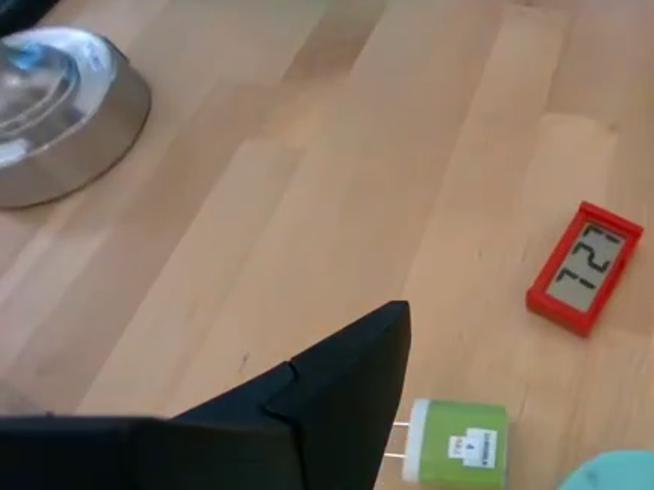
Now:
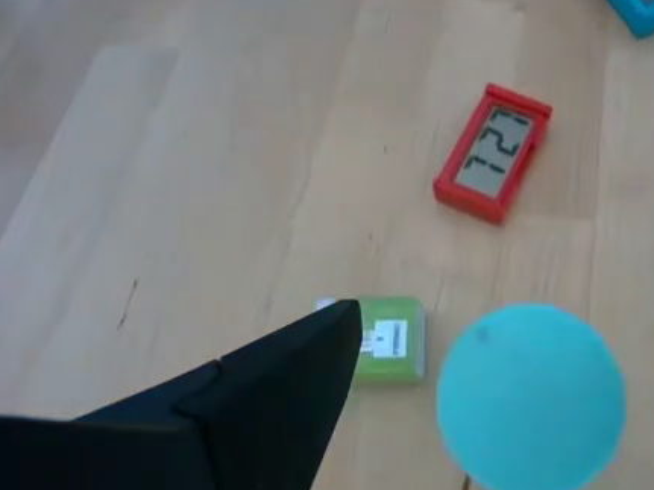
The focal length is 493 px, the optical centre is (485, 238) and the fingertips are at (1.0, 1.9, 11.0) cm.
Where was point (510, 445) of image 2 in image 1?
out of view
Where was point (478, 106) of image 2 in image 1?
[572, 222]
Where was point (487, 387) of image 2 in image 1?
out of view
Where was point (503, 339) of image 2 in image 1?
[613, 484]
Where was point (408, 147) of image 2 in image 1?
[502, 254]
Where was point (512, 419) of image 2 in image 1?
out of view
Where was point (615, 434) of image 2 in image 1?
out of view
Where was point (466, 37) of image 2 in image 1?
[561, 153]
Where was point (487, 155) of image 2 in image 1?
[579, 269]
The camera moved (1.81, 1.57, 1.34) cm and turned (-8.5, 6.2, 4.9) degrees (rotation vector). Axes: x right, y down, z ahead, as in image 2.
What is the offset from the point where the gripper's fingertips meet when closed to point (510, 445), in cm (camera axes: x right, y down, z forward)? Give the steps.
Match in image 1: out of view, so can't triangulate
Depth ≈ 10.7 cm
Right of the camera = (x - centre x) · depth / focal length = (510 - 485) · 10.7 / 493 = 0.5 cm
Down from the camera = (y - centre y) · depth / focal length = (445 - 238) · 10.7 / 493 = 4.5 cm
Offset = (right, down, depth) - fingertips = (0.5, 4.5, 10.7) - (1.0, 1.9, 11.0) = (-0.5, 2.6, -0.3) cm
If I closed now, would that point be between the fingertips? no
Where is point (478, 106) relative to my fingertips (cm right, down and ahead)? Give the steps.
Match in image 1: (572, 222)
Lens distortion: small
Corrected for the turn = (572, 222) rotated by (8.5, -6.2, -4.9) degrees = (514, 143)
Shift in y = 143 - 106 = 37 px
Pixels from centre = 143 - 238 = -95 px
Depth = (focal length · move down - pixels from centre · move ahead) / shift = (493 · 1.57 - (-95) · 1.34) / 37 = (774.01 - (-127.3)) / 37 = 901.31 / 37 = 24.4 cm
Right of the camera = (x - centre x) · depth / focal length = (478 - 485) · 24.4 / 493 = -0.3 cm
Down from the camera = (y - centre y) · depth / focal length = (106 - 238) · 24.4 / 493 = -6.5 cm
Offset = (right, down, depth) - fingertips = (-0.3, -6.5, 24.4) - (1.0, 1.9, 11.0) = (-1.3, -8.4, 13.4) cm
If I closed now, would that point be between the fingertips? no
